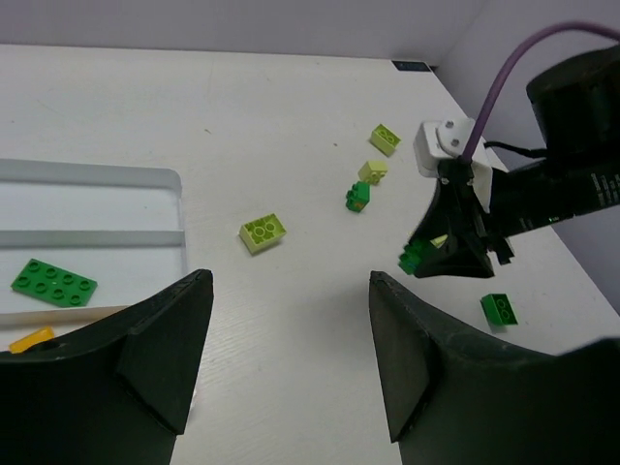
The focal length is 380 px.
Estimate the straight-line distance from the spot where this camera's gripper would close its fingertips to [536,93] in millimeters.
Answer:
259

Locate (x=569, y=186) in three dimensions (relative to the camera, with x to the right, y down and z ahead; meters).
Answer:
(0.216, -0.040, 0.305)

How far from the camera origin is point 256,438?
367mm

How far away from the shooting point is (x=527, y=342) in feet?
1.839

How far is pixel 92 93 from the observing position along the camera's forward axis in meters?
0.495

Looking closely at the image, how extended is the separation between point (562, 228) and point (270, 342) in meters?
0.675

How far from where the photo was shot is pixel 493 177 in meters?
0.338

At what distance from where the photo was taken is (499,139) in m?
0.843

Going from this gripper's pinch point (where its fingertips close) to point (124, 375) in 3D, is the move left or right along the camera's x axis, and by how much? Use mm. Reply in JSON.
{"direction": "left", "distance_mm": 32}

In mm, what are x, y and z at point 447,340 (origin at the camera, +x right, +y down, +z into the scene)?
(30, 22, 79)

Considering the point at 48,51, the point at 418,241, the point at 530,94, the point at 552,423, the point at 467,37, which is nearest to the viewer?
the point at 552,423

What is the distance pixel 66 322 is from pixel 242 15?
50.4 cm

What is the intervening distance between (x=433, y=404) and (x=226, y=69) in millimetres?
639

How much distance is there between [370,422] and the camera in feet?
1.360

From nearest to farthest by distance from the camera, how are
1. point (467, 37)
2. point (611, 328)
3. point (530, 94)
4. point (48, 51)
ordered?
point (530, 94) → point (48, 51) → point (611, 328) → point (467, 37)

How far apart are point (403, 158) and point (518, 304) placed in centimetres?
30.4

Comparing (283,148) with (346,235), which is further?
(283,148)

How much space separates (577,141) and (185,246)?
0.374m

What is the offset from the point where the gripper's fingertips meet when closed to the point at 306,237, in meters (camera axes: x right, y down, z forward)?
(0.011, -0.015, 0.358)

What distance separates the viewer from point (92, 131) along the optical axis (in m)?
0.467

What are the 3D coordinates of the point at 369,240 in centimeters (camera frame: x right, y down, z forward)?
(9.6, 0.6, 54.6)

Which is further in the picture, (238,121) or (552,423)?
(238,121)

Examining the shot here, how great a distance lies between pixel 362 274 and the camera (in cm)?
51.1

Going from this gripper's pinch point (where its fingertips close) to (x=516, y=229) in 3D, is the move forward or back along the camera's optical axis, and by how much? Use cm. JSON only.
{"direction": "forward", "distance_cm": 18.3}

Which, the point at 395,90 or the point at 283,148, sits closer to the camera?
the point at 283,148

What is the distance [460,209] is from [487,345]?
263 mm

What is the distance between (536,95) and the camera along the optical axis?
285 millimetres
